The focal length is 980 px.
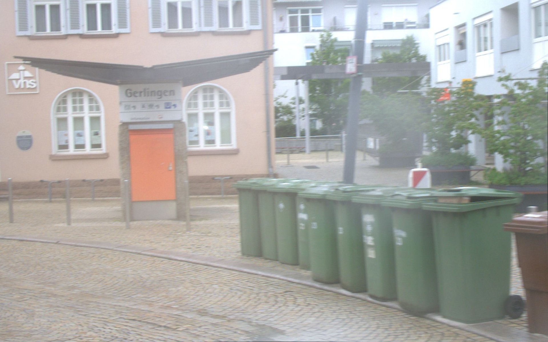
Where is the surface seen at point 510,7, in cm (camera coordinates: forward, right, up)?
(3589, 875, 583)

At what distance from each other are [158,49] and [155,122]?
409 inches

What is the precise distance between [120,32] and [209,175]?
513cm

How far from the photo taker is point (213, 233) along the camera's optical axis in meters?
17.5

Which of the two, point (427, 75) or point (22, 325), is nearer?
point (22, 325)

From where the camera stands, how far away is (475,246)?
26.0 ft

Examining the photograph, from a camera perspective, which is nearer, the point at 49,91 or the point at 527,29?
the point at 49,91

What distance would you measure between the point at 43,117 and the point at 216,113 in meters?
5.29

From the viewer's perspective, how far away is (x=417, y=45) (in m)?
74.2

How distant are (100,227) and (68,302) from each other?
28.4ft

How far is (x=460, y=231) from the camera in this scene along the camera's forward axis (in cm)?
803

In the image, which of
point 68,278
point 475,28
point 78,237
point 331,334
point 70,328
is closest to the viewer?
point 331,334

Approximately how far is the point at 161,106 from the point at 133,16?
10.6 metres

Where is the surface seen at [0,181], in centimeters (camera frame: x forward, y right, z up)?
(3304, -917, -46)

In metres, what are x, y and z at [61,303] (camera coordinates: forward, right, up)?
(11.32, -2.44, -1.57)

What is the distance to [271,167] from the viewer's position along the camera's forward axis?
3040 cm

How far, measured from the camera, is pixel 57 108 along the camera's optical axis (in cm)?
2983

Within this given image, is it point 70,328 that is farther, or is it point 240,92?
point 240,92

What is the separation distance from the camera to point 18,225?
20594 mm

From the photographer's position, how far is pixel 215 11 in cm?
2991

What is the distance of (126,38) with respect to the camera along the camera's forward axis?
29.8 metres

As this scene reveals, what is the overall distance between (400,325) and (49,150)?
893 inches

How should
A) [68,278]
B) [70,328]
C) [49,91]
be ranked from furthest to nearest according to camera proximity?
[49,91]
[68,278]
[70,328]
